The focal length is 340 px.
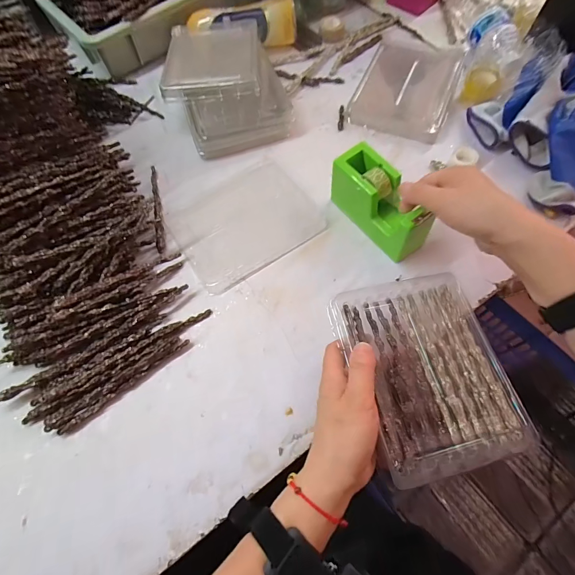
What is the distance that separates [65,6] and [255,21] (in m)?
0.315

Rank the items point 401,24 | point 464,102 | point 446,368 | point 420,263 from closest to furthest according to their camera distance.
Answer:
point 446,368, point 420,263, point 464,102, point 401,24

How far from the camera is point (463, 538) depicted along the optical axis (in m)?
0.581

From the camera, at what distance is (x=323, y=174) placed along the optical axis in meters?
0.486

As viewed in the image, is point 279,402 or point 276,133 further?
point 276,133

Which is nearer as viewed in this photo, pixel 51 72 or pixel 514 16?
pixel 51 72

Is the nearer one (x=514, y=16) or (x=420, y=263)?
(x=420, y=263)

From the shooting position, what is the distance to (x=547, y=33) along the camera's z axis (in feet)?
1.578

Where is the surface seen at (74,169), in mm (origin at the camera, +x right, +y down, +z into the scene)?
(-243, -135, 394)

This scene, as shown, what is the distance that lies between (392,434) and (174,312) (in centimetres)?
26.8

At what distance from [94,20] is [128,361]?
552 mm

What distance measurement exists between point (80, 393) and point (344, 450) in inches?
10.96

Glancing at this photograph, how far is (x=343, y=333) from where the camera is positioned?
0.340 m

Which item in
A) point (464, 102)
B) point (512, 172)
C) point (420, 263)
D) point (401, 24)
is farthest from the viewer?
point (401, 24)

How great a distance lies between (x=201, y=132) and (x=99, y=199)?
0.569 feet

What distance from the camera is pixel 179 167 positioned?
1.698 feet

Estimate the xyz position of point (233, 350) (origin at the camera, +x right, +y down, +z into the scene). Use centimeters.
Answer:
(-6.1, 7.2, 39.1)

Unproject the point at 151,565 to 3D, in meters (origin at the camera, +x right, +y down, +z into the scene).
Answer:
(-0.122, 0.249, 0.309)

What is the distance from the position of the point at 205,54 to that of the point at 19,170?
1.069 ft

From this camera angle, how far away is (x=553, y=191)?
0.431m

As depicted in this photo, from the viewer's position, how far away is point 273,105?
19.83 inches

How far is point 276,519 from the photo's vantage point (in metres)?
0.266

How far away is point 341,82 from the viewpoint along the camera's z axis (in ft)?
1.900
